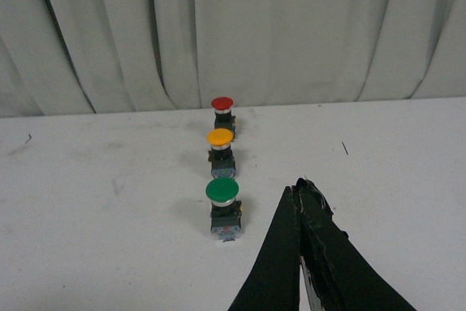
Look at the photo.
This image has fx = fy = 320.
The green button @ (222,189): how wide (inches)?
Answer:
roughly 1.4 in
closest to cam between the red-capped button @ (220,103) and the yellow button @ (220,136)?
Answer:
the yellow button
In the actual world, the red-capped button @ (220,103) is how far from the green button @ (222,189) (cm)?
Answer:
roughly 21.5 cm
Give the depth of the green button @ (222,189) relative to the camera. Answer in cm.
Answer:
roughly 37.1 cm
